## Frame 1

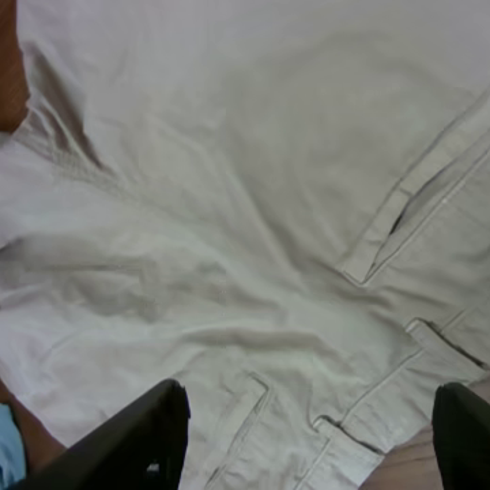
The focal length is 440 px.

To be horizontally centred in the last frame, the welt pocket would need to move left.
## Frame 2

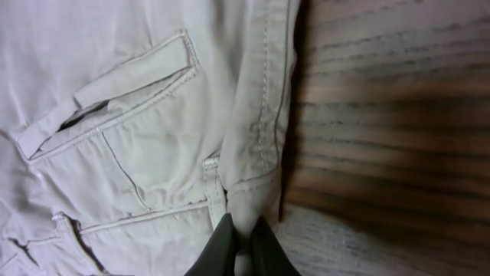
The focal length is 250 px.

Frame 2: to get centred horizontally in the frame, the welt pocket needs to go right.
